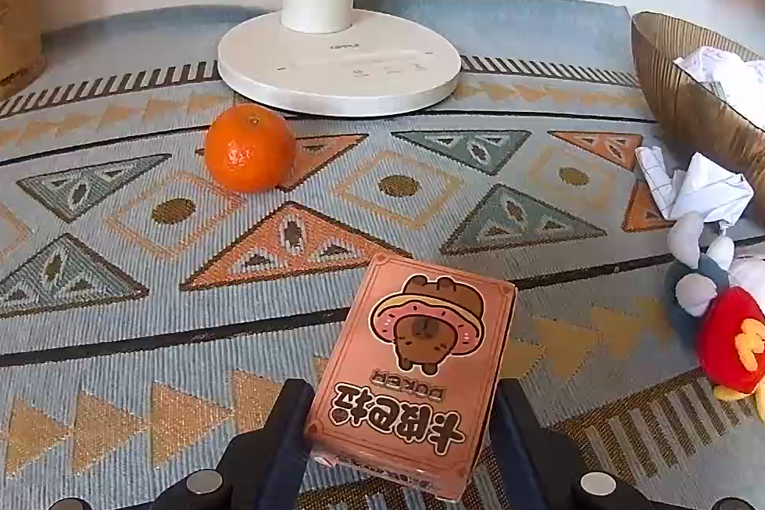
### Any idea how wide the card box is? I need it in centimeters.
4.0

### Can you tell how far the card box is from the camera? I need it in centimeters.
11.2

### So how far away from us is the patterned tabletop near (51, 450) in this picture? I need it in centimeters.
10.9

